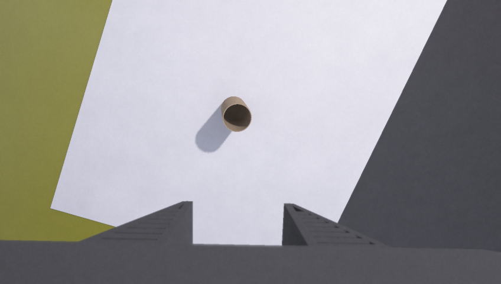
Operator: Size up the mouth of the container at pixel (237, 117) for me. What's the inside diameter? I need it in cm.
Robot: about 3.4 cm
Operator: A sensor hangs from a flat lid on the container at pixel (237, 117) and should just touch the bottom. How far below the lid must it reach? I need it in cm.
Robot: about 5.8 cm
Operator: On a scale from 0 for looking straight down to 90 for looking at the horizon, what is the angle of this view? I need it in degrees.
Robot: about 17°
